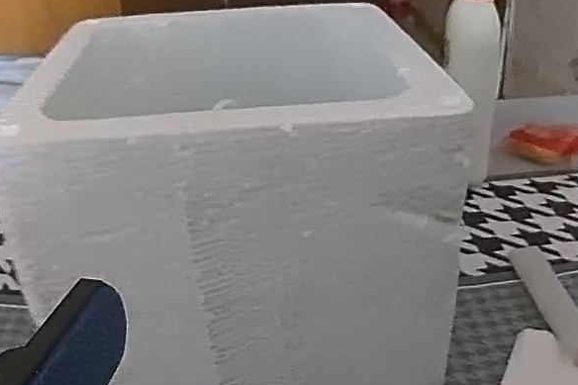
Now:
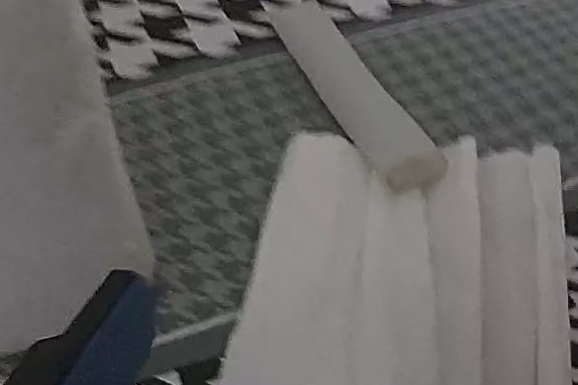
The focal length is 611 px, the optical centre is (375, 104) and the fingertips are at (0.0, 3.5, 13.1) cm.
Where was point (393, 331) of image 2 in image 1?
out of view
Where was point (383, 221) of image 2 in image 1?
[570, 380]
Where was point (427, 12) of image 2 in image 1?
out of view
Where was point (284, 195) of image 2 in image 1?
[515, 361]
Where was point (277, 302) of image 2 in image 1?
out of view
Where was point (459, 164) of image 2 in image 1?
out of view
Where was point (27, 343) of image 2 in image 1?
out of view
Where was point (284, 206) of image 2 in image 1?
[515, 366]
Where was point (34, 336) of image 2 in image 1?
out of view
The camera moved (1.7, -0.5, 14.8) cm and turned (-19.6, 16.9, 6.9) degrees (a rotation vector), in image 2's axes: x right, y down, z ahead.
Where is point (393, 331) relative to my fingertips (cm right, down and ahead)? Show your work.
Match in image 1: out of view, so can't triangulate
Depth ≈ 15.4 cm
Right of the camera ≈ 0.5 cm
Down from the camera ≈ 6.0 cm
Offset = (right, down, depth) - fingertips = (0.5, 6.0, 15.4) - (0.0, 3.5, 13.1) = (0.5, 2.5, 2.3) cm
Between the fingers? no
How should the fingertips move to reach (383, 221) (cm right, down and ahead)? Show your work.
Match in image 1: (570, 380)
Lens distortion: too large to triangulate
Depth ≈ 17.5 cm
Right of the camera = (x - centre x) × depth / focal length = (383 - 375) × 17.5 / 611 = 0.2 cm
Down from the camera = (y - centre y) × depth / focal length = (221 - 104) × 17.5 / 611 = 3.4 cm
Offset = (right, down, depth) - fingertips = (0.2, 3.4, 17.5) - (0.0, 3.5, 13.1) = (0.2, -0.1, 4.4) cm
Between the fingers? no
